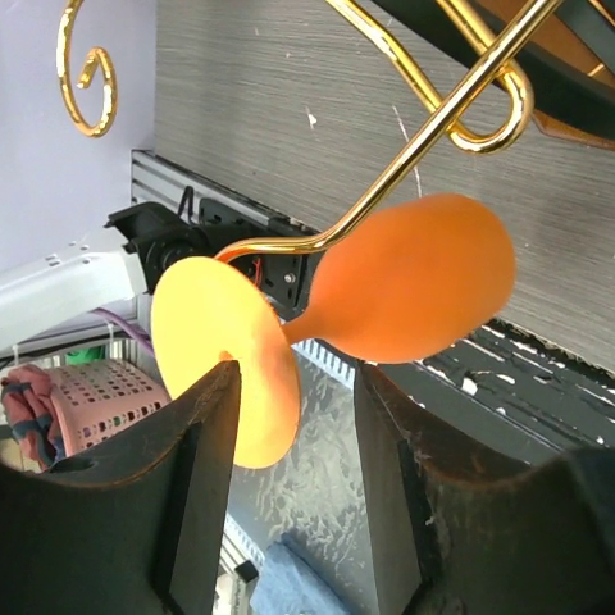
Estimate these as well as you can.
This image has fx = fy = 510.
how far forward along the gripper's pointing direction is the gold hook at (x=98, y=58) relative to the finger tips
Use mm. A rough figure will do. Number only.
113
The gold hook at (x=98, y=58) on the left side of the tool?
Yes.
